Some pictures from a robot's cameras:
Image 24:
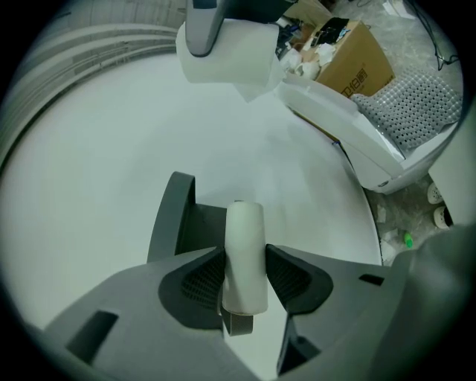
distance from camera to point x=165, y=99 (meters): 0.270
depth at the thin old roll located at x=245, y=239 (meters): 0.093
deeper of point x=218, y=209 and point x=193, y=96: point x=193, y=96
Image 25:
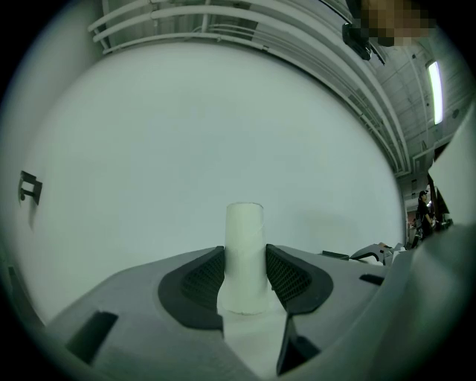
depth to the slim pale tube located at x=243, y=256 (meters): 0.100
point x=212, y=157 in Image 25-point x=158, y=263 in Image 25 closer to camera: point x=158, y=263 in Image 25
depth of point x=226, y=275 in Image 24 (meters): 0.088
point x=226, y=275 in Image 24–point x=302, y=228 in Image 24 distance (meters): 0.228
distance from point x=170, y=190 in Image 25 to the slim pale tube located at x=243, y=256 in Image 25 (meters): 0.199
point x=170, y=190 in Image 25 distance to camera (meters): 0.213
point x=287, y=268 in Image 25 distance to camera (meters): 0.070
